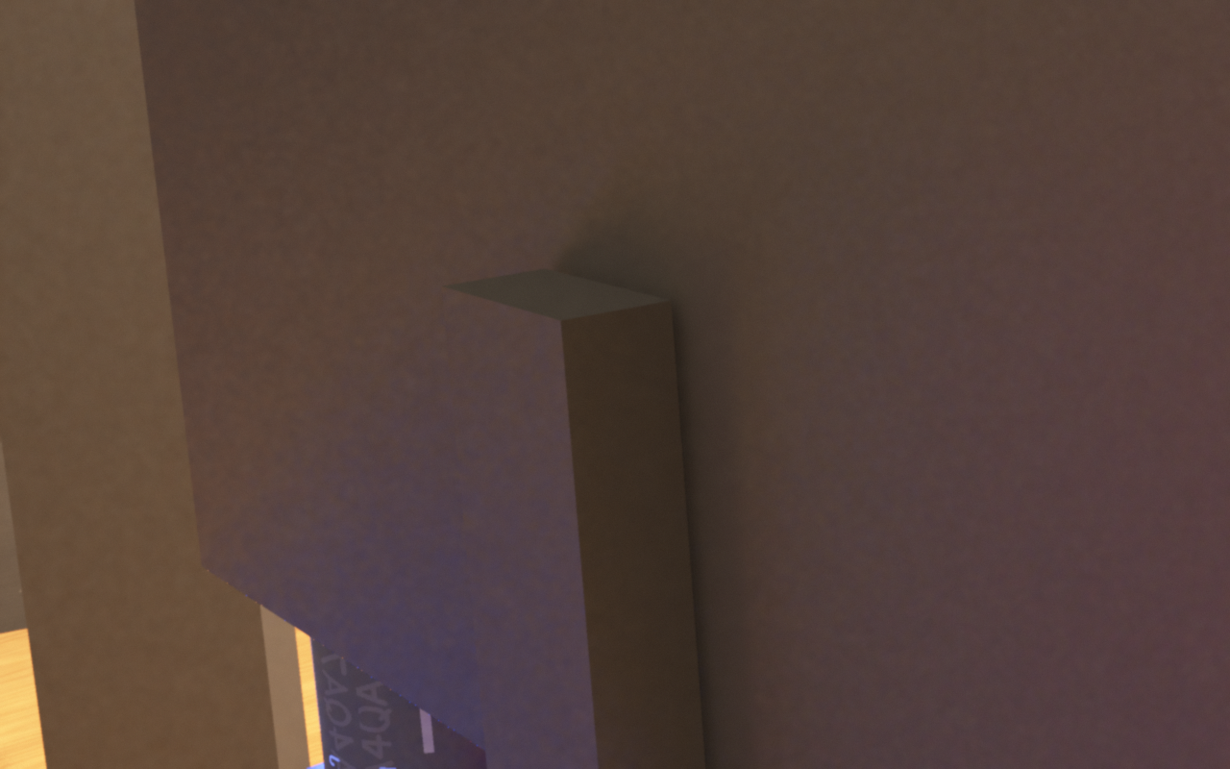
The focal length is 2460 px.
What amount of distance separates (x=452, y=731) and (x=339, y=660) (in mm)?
48

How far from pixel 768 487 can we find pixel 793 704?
0.141 feet

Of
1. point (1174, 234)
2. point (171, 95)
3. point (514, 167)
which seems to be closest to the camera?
point (1174, 234)

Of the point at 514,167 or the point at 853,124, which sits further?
the point at 514,167

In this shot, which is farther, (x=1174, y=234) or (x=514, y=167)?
(x=514, y=167)

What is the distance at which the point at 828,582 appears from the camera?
1.506 ft

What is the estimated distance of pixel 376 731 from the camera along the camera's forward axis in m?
0.887

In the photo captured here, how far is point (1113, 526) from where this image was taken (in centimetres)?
38.2

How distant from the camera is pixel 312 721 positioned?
9.406 feet

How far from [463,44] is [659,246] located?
9.2 cm

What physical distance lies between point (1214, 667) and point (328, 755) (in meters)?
0.585

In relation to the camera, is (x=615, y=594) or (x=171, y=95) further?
(x=171, y=95)

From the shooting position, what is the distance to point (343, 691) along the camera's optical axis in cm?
89.1

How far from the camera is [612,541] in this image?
493 millimetres

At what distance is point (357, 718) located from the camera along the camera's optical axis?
2.919 feet

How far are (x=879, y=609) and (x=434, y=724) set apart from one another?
0.461m

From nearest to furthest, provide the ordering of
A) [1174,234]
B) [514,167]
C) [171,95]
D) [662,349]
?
[1174,234]
[662,349]
[514,167]
[171,95]

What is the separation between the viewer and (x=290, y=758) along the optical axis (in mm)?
2043

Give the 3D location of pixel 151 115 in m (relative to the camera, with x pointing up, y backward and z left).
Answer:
(0.084, -0.764, 0.144)

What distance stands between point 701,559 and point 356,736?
41.7cm

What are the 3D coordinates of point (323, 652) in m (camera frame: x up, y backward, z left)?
(-0.098, -0.895, 0.106)

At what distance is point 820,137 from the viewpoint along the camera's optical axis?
435mm

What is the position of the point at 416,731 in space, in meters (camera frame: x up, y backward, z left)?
(-0.125, -0.885, 0.071)
